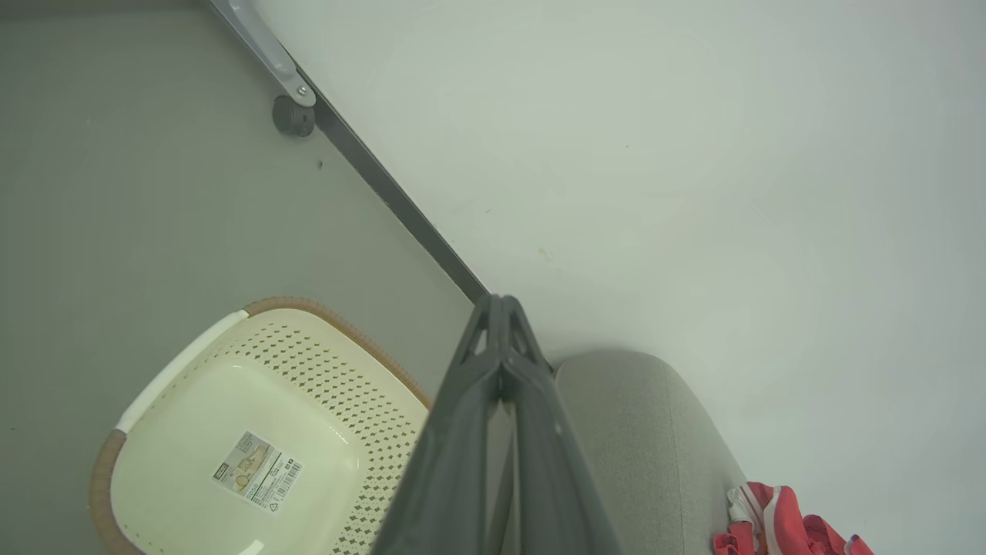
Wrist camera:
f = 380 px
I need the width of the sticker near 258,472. About 7.9 cm
